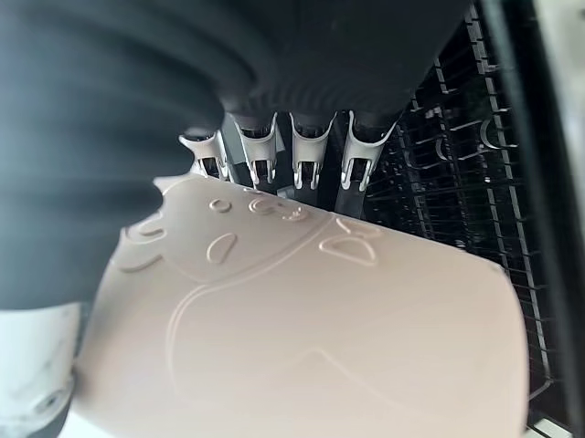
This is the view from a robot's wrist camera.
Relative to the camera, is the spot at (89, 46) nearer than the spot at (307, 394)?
yes
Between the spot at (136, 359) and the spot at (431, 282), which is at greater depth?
spot at (431, 282)
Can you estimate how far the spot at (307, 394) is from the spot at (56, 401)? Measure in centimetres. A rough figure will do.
5
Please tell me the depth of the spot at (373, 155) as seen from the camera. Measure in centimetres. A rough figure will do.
14
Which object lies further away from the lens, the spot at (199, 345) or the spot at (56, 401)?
spot at (199, 345)
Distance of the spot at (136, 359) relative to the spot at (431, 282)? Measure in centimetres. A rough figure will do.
8
